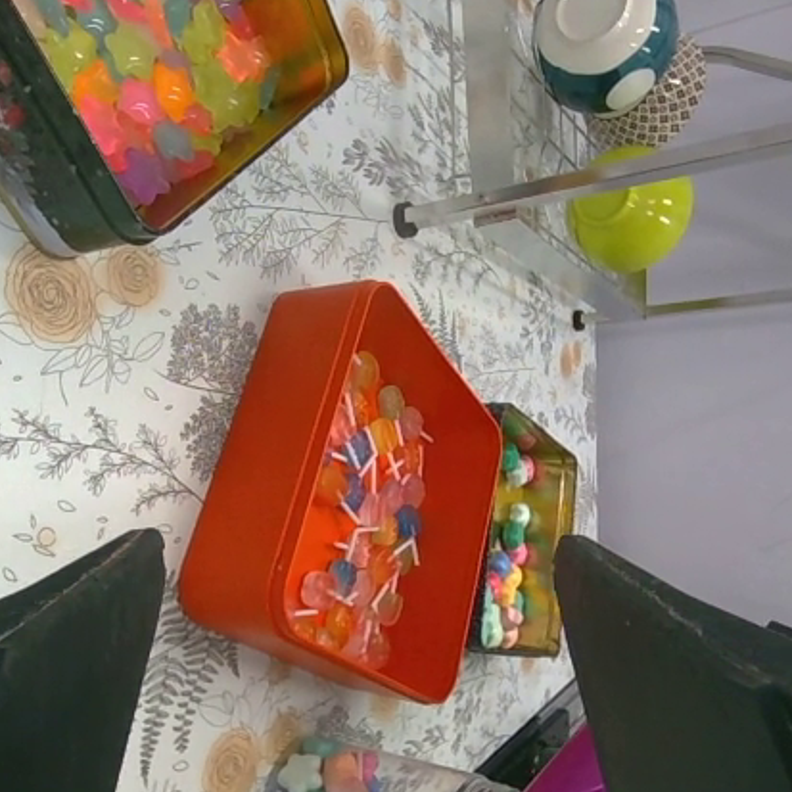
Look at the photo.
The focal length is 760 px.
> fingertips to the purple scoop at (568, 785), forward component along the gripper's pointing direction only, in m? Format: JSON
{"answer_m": 0.019}
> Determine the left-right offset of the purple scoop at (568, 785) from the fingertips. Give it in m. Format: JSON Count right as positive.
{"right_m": 0.092}
